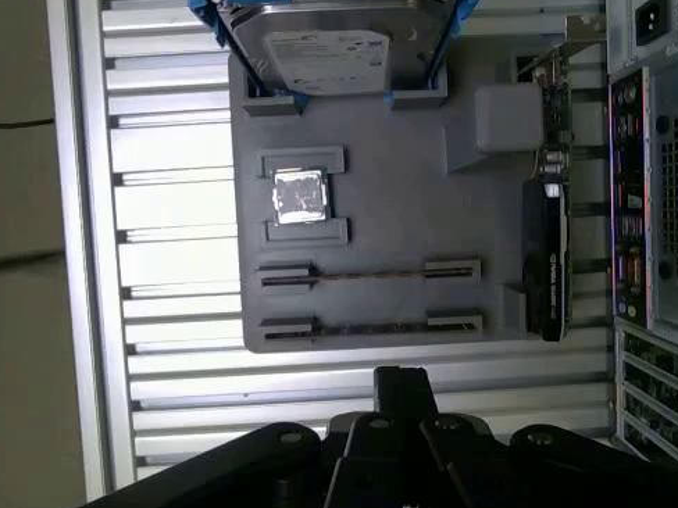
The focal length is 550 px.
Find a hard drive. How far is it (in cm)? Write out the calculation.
Location: (335, 27)
Opposite edges: (210, 25), (462, 21)
Size in the image = √((462 - 210)² + (25 - 21)²) = 252 px
Physical size ≈ 11.1 cm
Depth = focal length · physical size / size in the image = 550 · 11.1 / 252 = 24.2 cm
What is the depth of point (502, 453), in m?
0.099
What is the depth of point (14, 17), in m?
1.147
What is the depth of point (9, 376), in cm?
116.1
